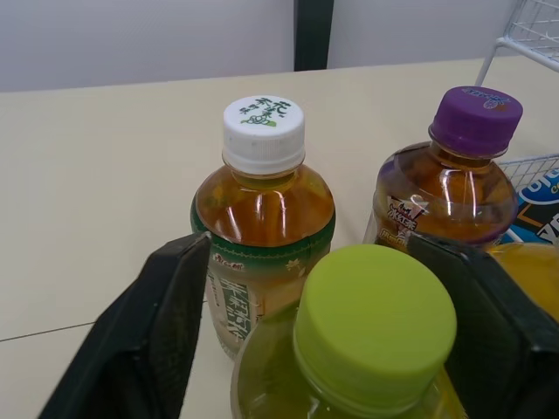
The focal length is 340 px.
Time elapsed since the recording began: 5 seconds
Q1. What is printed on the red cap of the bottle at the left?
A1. The cap of that bottle is white rather than red, and it bears a green plant-like design with writing.

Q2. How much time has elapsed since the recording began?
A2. 5 seconds

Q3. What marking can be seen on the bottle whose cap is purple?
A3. Its label bears light-coloured lettering.

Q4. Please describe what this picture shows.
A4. A black gripper is positioned around a bottle with a light green cap on a pale tabletop, with further bottles and part of a white wire rack nearby.

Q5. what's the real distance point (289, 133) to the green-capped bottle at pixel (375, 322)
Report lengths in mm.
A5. 72 millimeters

